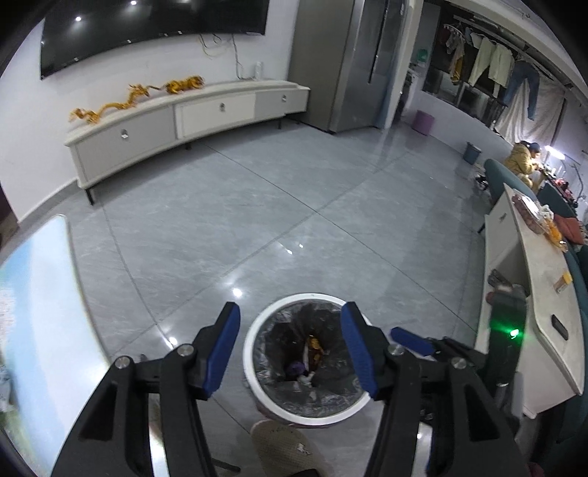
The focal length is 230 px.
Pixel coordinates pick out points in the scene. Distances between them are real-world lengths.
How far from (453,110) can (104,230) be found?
4452 millimetres

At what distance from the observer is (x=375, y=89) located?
1.755m

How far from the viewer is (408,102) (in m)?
2.629

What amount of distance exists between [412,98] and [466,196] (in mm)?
2349

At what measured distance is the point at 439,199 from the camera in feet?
4.487

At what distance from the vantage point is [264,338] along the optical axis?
0.363m

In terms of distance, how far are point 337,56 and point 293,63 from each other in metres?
0.464

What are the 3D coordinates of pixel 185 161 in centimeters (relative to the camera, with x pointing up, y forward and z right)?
(52.2, 120.6, -65.0)

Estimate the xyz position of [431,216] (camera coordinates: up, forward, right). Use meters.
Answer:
(0.186, 1.181, 0.857)

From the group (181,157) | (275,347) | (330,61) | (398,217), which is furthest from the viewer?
(330,61)

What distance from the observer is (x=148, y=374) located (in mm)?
71

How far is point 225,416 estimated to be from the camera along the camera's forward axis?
0.445m

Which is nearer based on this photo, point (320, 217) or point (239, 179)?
point (320, 217)

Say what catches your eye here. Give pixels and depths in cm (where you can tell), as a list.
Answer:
- teal sofa [495,176]
- long low media cabinet [184,121]: 106.4 cm
- rack [503,40]

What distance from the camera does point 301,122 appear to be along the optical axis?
1894 millimetres

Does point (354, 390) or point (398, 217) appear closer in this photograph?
point (354, 390)

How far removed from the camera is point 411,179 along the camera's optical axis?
4.838 feet

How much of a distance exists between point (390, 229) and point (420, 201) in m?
0.480
